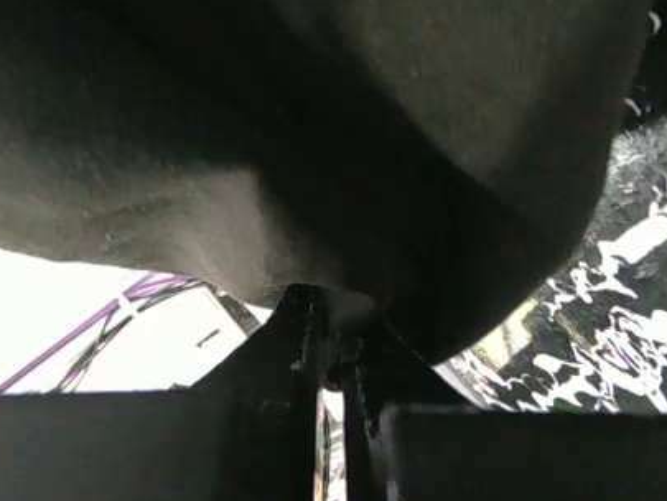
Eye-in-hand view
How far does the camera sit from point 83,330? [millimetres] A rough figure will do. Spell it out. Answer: Six hundred nine millimetres
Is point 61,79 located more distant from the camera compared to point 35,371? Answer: No
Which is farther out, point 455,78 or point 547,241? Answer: Point 547,241
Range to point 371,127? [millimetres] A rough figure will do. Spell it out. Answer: One hundred fourteen millimetres
